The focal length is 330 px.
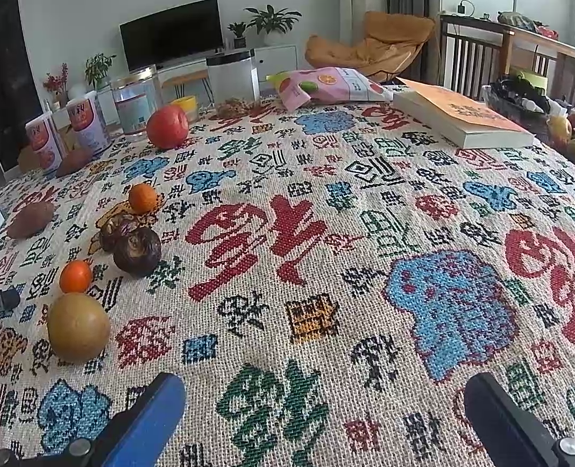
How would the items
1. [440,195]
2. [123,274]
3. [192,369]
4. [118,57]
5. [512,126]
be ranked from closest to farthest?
[192,369] → [123,274] → [440,195] → [512,126] → [118,57]

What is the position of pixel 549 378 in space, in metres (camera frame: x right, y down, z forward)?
(0.156, 0.082, 0.137)

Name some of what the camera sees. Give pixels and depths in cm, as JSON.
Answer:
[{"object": "mangosteen", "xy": [136, 250], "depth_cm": 24.9}, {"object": "snack bag", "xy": [328, 85], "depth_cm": 51.8}, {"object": "round fruit", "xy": [78, 327], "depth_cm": 17.6}, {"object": "book", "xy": [466, 117], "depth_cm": 38.1}]

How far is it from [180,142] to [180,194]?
158 mm

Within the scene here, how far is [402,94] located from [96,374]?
0.56 meters

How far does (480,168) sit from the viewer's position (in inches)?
13.24

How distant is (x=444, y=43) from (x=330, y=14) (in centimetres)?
108.3

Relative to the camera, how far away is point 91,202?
38.5cm

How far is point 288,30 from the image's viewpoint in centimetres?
246.9

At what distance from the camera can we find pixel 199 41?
2.46m

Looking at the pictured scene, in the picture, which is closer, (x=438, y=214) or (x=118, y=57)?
(x=438, y=214)

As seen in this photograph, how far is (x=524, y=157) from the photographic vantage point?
0.36 meters

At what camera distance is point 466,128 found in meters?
0.37

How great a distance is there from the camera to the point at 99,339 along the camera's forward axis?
0.613 ft

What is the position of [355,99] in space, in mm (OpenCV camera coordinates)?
(112, -237, 535)

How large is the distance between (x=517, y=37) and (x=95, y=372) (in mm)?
2124

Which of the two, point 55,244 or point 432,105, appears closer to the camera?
point 55,244

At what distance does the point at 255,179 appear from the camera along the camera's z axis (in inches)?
13.63
